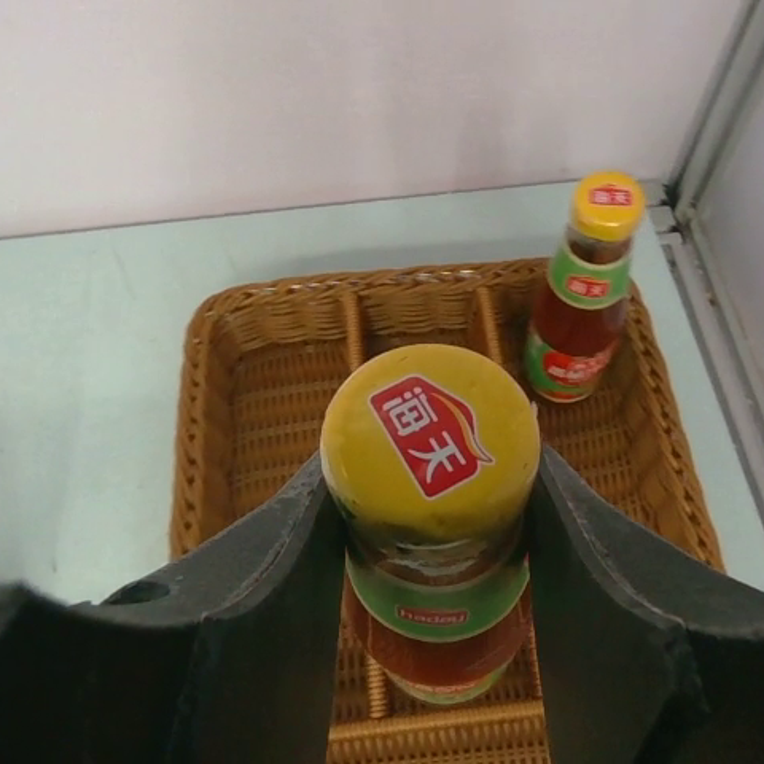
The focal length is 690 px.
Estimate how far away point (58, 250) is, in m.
0.538
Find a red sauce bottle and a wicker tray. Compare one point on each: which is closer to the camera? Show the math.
Red sauce bottle: pixel (578, 314), depth ≈ 36.4 cm
Wicker tray: pixel (284, 335), depth ≈ 47.9 cm
Compare the depths: 36.4 < 47.9
Closer to the camera: red sauce bottle
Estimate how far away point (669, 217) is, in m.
0.594
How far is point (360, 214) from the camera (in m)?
0.562
